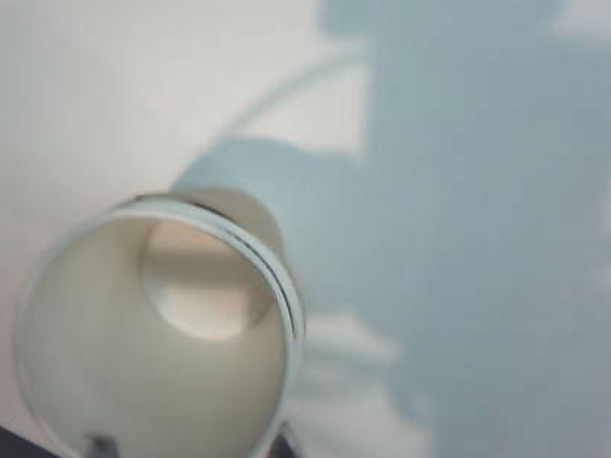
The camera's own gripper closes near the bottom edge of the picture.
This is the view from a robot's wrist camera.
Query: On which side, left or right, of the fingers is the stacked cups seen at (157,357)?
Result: left
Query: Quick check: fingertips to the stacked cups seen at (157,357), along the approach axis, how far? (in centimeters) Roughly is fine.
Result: approximately 11 centimeters
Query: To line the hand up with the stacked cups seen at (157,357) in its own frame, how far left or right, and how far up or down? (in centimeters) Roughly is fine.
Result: 3 centimeters to the left, then 10 centimeters down
